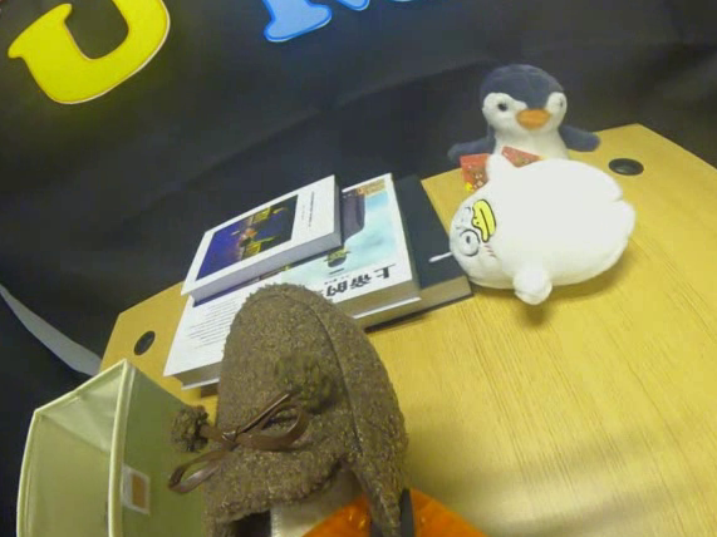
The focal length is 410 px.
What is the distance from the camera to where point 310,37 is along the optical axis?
0.592 metres

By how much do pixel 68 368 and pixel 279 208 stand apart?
854mm

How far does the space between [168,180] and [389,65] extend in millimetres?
467

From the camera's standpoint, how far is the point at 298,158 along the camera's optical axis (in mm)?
739

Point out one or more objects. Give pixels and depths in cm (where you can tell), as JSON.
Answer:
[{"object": "white plush toy", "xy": [545, 227], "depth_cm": 35.9}, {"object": "plush penguin", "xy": [525, 114], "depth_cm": 40.8}, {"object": "brown fuzzy shoe", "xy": [307, 409]}, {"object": "storage box", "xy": [80, 510], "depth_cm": 31.1}]

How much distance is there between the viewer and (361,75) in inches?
25.38

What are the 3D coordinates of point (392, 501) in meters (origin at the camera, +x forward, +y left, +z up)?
(0.110, -0.010, -0.083)

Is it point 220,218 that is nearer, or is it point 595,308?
point 595,308

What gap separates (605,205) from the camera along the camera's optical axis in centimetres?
34.6

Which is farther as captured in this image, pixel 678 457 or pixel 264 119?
pixel 264 119

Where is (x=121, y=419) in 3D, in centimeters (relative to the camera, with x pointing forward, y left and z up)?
(27.0, 19.5, -12.8)

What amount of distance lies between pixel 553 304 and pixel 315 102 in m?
0.548

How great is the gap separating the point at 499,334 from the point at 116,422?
36.3 cm

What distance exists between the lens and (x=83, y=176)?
69.1cm

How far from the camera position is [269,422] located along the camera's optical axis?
0.136m

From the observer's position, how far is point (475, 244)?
41.2 centimetres

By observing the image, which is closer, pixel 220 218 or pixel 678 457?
pixel 678 457

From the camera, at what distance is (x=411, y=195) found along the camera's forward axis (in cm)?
59.6
